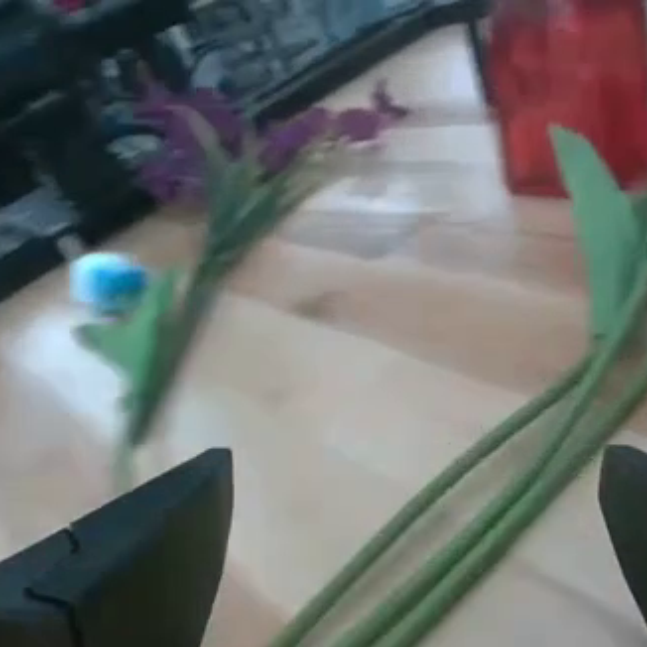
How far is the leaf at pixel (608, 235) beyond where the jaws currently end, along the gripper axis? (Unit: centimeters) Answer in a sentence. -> Ignoring sideways offset, the leaf at pixel (608, 235) is ahead of the fingertips along the gripper's pointing direction by 10.1 cm.
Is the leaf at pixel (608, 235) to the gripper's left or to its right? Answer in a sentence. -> The side of the gripper that the leaf at pixel (608, 235) is on is the right.
